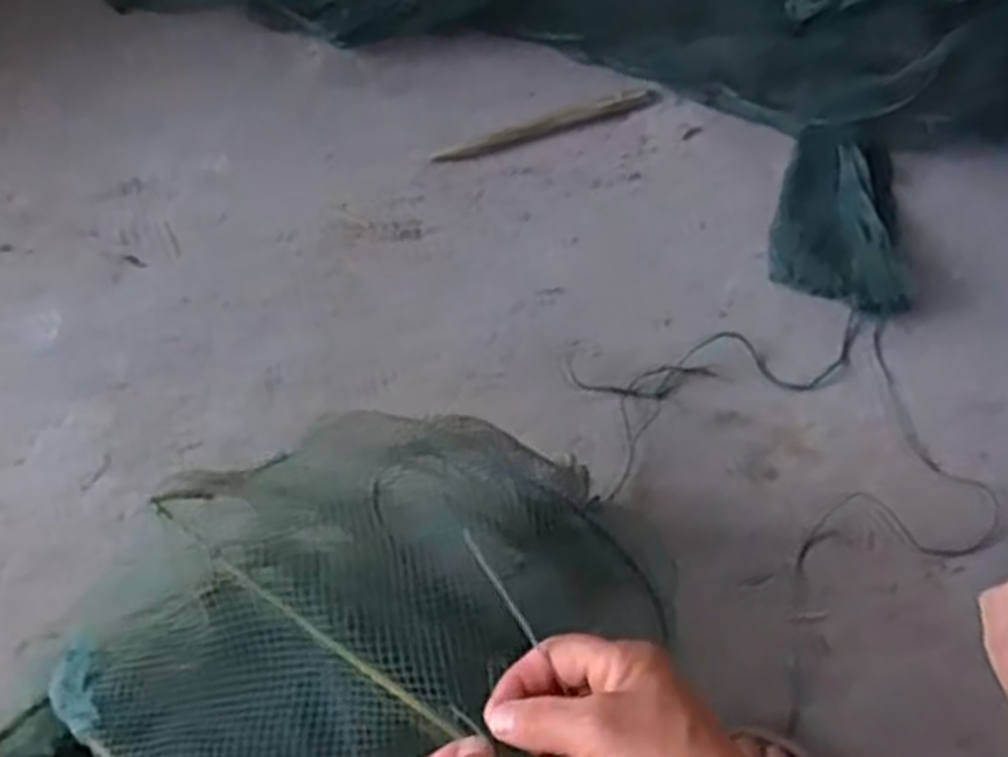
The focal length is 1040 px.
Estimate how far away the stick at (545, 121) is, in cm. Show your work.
Opposite edges: (430, 159), (657, 93)
Physical size ≈ 21.1 cm
Apparent size = √((657 - 430)² + (159 - 93)²) = 236 px
Distance from the camera = focal length · physical size / apparent size = 1040 · 21.1 / 236 = 93.0 cm
